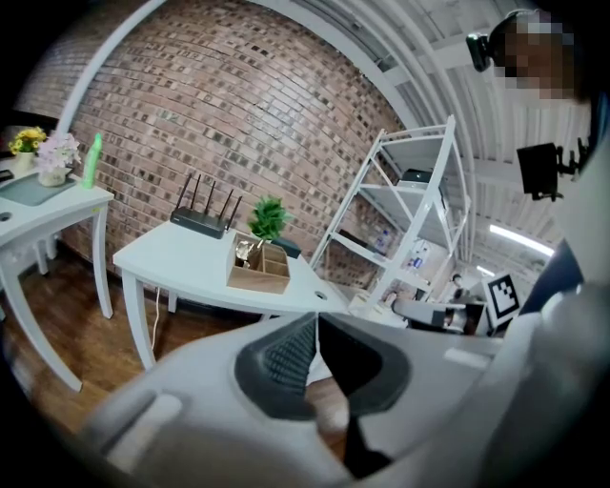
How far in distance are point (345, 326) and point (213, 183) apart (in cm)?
84.1

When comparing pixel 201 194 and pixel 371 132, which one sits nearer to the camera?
pixel 201 194

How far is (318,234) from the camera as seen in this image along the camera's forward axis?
1080 millimetres

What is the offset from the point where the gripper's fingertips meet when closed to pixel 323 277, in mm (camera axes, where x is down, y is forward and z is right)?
(260, 1147, 121)

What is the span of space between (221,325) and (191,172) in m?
1.057

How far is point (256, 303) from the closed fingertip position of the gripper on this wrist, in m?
0.339

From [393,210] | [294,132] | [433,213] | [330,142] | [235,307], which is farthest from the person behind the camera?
[393,210]

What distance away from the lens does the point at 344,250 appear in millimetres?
1244

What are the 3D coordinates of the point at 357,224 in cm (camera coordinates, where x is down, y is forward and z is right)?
(-16.0, 120.3, 42.3)

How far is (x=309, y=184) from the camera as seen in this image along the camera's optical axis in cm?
91.5

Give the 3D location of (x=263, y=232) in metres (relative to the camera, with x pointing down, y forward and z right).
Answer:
(-0.047, 0.606, -0.198)

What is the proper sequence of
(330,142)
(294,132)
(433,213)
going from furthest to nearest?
(330,142) > (294,132) > (433,213)

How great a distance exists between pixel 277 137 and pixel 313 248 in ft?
2.600

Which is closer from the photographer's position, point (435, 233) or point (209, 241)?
point (209, 241)

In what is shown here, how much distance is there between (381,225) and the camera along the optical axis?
1343mm

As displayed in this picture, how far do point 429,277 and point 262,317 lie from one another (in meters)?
2.797

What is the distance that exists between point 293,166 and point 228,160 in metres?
0.384

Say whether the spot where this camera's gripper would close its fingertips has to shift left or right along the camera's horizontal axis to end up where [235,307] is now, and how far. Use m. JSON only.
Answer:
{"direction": "left", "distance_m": 0.214}

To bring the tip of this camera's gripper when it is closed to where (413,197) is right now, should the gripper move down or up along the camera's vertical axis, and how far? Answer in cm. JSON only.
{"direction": "up", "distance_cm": 30.6}

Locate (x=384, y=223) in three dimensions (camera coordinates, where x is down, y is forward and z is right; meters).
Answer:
(-0.197, 1.349, 0.762)

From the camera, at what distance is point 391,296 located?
119.8 cm

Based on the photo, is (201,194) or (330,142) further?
(330,142)

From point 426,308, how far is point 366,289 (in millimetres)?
1634

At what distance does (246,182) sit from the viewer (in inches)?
29.96

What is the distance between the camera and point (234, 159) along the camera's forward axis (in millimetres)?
687

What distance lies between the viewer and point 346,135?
0.876 metres

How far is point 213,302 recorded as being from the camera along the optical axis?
0.326 m
